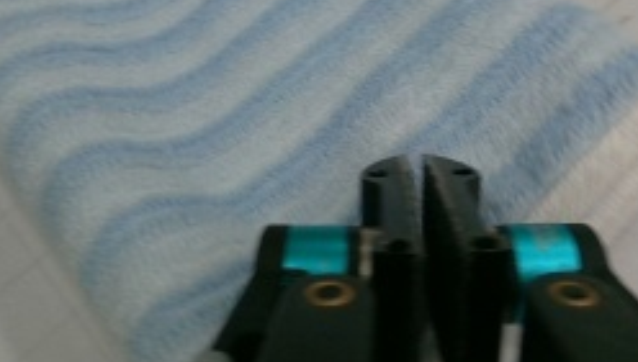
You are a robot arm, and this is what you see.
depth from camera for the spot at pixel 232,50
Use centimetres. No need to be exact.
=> 16 cm
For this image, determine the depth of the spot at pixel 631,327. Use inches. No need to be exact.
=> 2 in
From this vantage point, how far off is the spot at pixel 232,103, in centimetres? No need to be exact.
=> 15 cm
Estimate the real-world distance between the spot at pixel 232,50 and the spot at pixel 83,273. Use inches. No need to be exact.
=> 3 in
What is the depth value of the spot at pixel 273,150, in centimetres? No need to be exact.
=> 13 cm
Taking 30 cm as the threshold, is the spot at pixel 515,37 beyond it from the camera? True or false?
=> false
